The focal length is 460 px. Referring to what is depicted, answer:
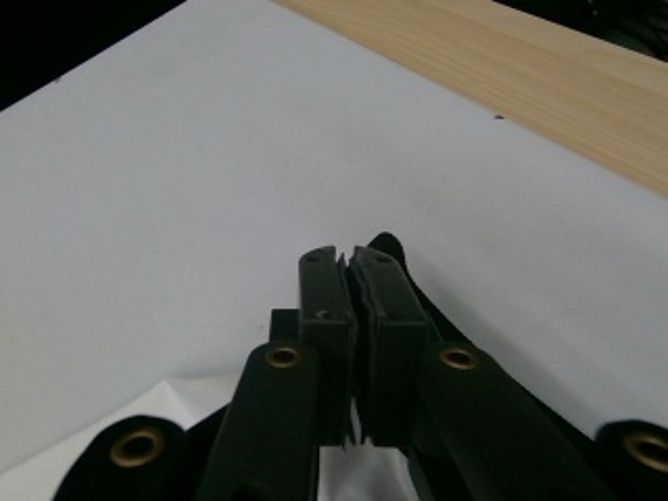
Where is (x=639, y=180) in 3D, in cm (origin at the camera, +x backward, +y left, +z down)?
(-19.4, -12.4, -2.9)

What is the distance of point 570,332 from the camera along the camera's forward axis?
139mm

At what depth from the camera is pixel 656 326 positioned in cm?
13.8

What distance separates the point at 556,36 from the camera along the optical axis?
0.817 feet

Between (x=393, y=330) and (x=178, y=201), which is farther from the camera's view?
(x=178, y=201)

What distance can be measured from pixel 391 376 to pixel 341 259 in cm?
4.0

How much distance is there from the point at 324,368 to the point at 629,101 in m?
0.215

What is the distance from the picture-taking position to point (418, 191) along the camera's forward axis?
0.572 feet

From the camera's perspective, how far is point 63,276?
0.559 feet

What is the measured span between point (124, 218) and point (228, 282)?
2.38 inches

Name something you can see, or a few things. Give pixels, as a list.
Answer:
- black band [393, 251]

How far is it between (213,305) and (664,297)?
141mm

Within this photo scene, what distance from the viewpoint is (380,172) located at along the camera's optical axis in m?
0.182

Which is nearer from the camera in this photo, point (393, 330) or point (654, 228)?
point (393, 330)

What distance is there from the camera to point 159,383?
0.142m

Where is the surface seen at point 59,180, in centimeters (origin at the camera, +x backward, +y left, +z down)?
(-20.1, 12.8, -3.3)

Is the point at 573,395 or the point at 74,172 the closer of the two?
the point at 573,395

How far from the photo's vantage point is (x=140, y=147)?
0.207m
